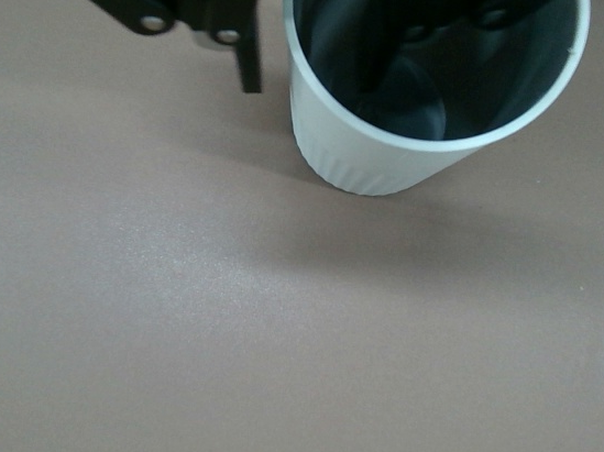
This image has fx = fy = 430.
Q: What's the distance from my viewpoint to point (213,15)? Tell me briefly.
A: About 10.7 cm.
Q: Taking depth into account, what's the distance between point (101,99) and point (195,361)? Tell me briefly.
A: approx 13.4 cm
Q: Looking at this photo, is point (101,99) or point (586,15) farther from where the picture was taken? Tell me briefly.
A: Point (101,99), by depth.
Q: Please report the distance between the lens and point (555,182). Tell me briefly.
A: Approximately 20.7 cm.
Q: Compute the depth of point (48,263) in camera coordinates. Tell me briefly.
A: Maybe 19.5 cm.
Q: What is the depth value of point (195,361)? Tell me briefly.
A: 19.3 cm from the camera.
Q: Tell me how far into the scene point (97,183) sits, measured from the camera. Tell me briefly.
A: Estimated at 20.0 cm.
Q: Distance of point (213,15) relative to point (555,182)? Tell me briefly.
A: Looks like 17.7 cm.
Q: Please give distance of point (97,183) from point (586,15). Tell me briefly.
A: Close to 19.8 cm.
